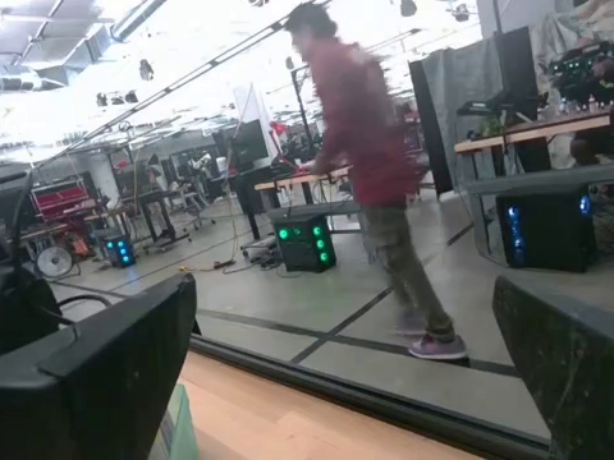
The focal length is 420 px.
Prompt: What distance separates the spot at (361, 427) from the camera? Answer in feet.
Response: 1.3 ft.

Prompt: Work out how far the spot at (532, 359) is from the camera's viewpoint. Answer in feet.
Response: 0.3 ft.

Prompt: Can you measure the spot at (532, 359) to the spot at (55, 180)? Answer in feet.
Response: 18.2 ft.

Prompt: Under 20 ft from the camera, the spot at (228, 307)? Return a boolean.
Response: True

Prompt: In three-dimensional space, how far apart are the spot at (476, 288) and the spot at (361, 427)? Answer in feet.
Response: 7.9 ft.

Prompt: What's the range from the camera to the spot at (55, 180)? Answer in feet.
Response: 15.6 ft.

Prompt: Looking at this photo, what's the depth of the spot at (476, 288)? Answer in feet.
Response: 8.5 ft.

